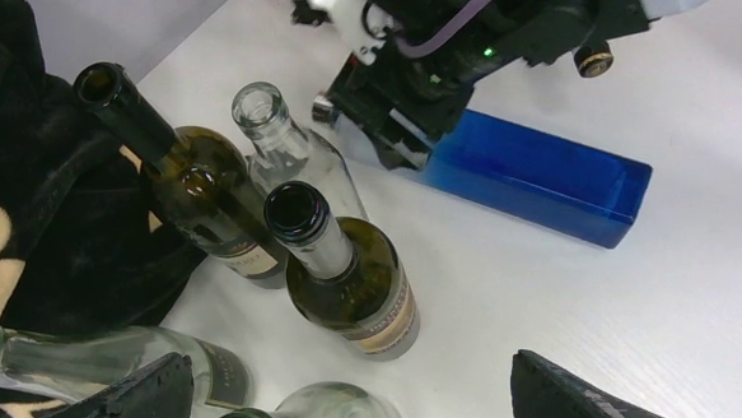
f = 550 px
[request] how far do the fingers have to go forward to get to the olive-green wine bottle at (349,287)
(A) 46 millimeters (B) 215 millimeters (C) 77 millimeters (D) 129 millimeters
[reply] (D) 129 millimeters
